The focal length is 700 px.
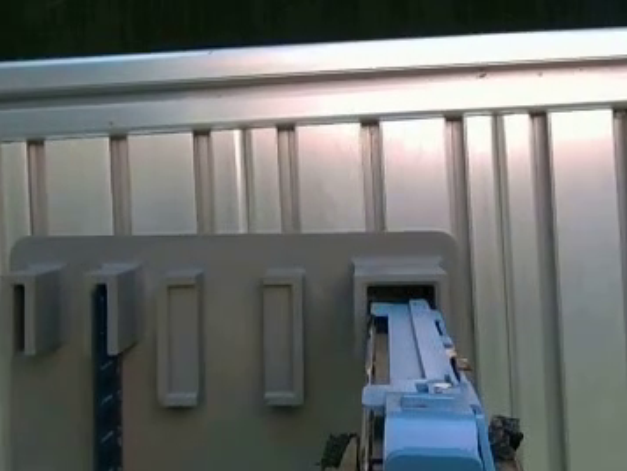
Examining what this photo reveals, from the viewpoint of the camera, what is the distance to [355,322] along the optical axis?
29.9 cm

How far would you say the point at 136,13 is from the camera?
1149mm

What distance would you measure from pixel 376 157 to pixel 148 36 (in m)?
0.925

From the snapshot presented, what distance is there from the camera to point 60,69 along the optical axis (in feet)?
1.084

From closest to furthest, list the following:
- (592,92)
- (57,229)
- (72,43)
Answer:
(592,92)
(57,229)
(72,43)

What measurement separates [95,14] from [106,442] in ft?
3.248

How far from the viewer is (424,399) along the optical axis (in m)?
0.157

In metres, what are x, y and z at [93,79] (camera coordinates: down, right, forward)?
(-0.073, -0.102, 0.330)

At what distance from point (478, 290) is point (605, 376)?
0.072 metres

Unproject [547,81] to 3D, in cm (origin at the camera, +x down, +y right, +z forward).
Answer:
(-7.2, 11.0, 31.5)

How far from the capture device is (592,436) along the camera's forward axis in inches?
12.81

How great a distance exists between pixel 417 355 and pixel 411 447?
7.1 cm

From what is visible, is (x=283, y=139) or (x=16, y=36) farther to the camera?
(x=16, y=36)

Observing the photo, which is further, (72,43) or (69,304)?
(72,43)

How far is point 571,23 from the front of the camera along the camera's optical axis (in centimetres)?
110.3

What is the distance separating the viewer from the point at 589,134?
31.6cm

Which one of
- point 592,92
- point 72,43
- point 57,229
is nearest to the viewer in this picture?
point 592,92

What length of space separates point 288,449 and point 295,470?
1.0 cm

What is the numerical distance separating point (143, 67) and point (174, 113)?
2.6cm

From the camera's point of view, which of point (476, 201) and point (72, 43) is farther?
point (72, 43)

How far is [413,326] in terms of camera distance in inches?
9.18

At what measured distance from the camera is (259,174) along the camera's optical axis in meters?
0.328

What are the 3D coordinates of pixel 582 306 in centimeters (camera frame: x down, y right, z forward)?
(3.3, 12.6, 32.1)
